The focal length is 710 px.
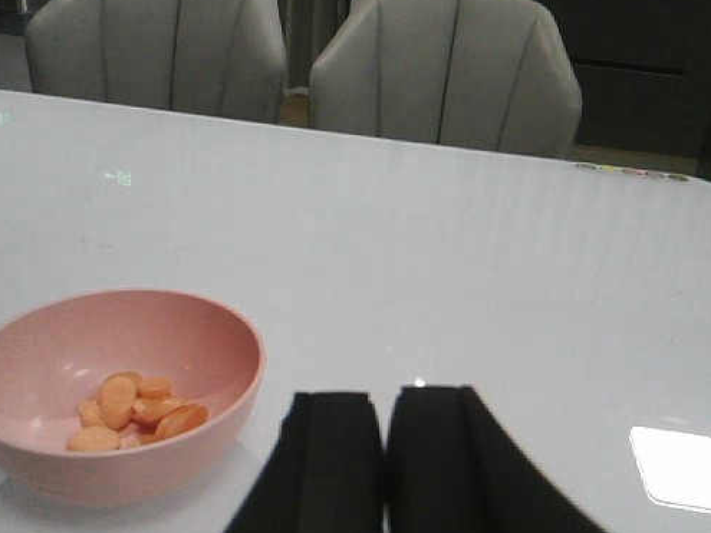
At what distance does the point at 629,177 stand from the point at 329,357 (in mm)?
552

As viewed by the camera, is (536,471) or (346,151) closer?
(536,471)

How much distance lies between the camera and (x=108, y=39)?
1.345 meters

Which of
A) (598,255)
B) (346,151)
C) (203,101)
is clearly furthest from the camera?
(203,101)

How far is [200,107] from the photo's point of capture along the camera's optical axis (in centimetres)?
137.6

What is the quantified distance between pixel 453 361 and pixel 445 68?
0.937 m

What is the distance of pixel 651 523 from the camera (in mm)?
356

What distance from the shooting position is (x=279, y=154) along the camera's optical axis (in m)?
0.814

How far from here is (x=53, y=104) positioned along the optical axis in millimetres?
908

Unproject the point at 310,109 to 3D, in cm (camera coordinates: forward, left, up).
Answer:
(124.0, 7.8, 27.6)

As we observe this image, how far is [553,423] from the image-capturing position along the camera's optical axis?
42.0 cm

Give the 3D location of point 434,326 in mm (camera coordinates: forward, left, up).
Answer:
(504, -56, -43)

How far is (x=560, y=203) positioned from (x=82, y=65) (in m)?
0.978

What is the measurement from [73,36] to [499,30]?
0.773m

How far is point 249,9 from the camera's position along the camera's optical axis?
1294 millimetres

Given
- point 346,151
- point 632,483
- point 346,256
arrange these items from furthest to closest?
point 346,151, point 346,256, point 632,483

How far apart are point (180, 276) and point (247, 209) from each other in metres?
0.145

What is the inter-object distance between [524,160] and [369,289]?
0.422 metres

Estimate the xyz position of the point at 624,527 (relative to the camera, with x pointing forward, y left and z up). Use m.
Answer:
(0.351, -0.132, -0.128)

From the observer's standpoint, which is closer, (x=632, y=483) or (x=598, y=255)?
(x=632, y=483)

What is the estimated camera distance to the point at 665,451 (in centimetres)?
40.6

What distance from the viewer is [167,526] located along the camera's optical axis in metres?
0.327
